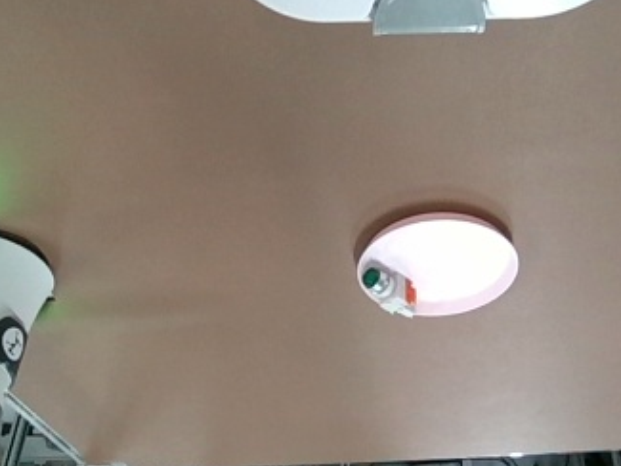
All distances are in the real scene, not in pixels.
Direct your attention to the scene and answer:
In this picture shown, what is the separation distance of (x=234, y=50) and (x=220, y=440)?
2.750 ft

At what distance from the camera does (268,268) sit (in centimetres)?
89.5

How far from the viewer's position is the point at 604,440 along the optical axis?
1260 mm

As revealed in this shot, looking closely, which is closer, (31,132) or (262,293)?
(31,132)

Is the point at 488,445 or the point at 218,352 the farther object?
the point at 488,445

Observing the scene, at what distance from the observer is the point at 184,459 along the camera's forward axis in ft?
4.516

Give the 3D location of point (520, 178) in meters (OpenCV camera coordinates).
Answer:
(0.215, -0.055, 0.757)

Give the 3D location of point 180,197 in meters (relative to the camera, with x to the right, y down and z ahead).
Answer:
(-0.138, -0.036, 0.801)

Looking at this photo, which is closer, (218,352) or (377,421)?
(218,352)

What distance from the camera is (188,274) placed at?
912 mm

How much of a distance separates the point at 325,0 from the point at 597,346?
75.5 cm

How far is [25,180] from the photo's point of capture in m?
0.789

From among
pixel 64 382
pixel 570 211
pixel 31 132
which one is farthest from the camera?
pixel 64 382

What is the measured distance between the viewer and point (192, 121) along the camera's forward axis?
717 millimetres

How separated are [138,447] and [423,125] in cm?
90.9

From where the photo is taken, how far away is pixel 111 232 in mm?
853

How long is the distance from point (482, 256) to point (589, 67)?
268 millimetres

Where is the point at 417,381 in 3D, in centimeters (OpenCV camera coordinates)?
(16.3, 22.6, 110.8)

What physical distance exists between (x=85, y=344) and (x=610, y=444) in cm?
90.4

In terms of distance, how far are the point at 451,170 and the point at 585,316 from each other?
33.8cm

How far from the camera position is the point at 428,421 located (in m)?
1.217

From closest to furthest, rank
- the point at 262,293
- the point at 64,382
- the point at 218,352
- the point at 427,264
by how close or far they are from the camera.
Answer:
the point at 427,264
the point at 262,293
the point at 218,352
the point at 64,382

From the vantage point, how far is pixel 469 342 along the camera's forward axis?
3.320ft
